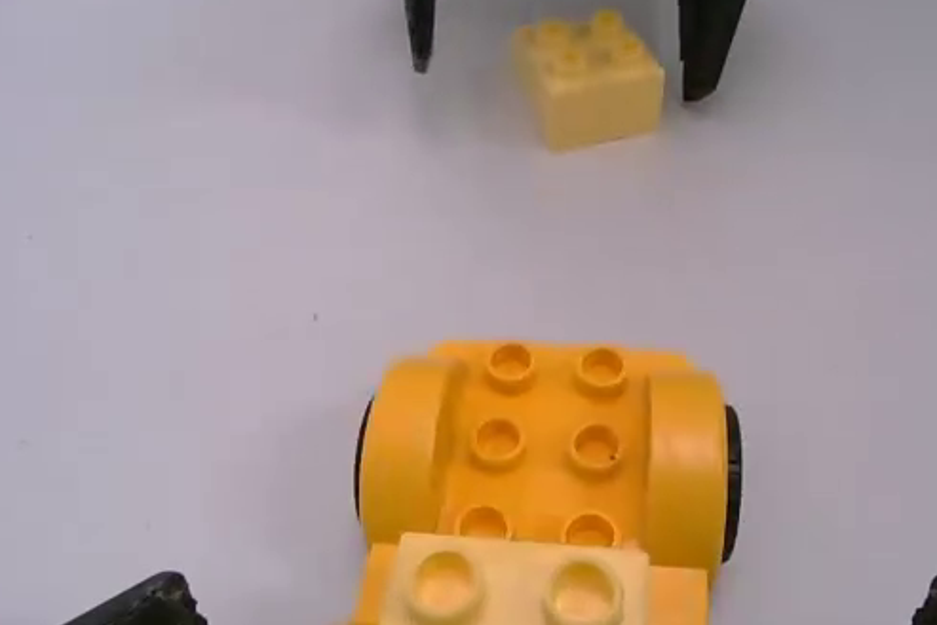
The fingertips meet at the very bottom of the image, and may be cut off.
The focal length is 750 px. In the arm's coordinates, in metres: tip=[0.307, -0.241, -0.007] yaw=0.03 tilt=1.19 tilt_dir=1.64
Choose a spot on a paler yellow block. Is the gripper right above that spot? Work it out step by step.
Paler yellow block: at (592, 75)
Going straight down, the gripper lands at: (554, 616)
Offset right in the picture ≈ 0.010 m
Offset up in the picture ≈ 0.147 m
Picture right, in the arm's axes = (cos(yaw), sin(yaw)) = (cos(0.03), sin(0.03)) = (1.000, 0.030)
Picture up, in the arm's axes = (-sin(yaw), cos(yaw)) = (-0.030, 1.000)
Move = offset right × picture right + offset up × picture up = 0.010 × (1.000, 0.030) + 0.147 × (-0.030, 1.000) = (0.006, 0.147) m
Target = tip + move = (0.307, -0.241) + (0.006, 0.147) = (0.313, -0.094) m
Distance to move = √(0.006² + 0.147²) = 0.147 m
Lined up (within 0.02 m)? 0.147 ≥ 0.02, so no
